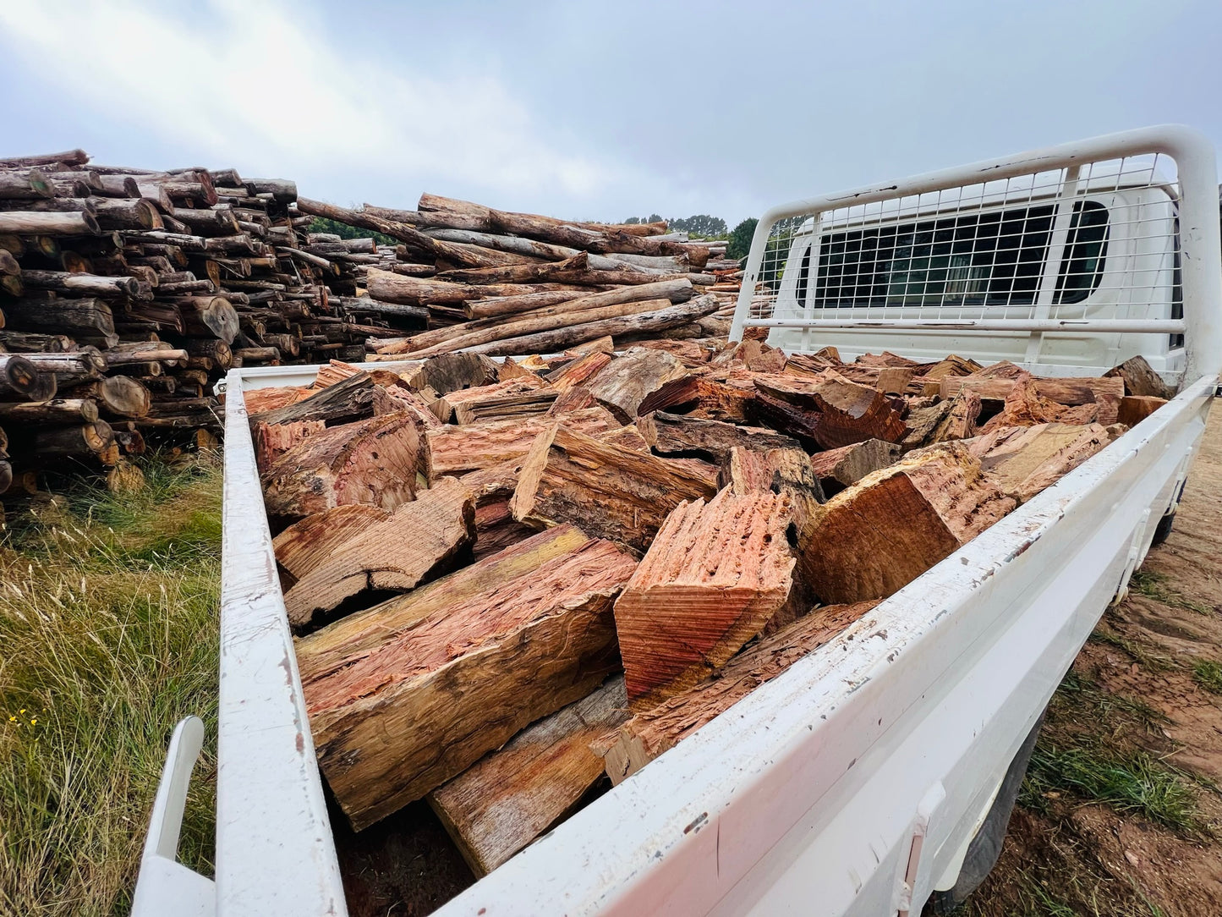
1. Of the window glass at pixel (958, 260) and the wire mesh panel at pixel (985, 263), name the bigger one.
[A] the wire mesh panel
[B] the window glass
[A] the wire mesh panel
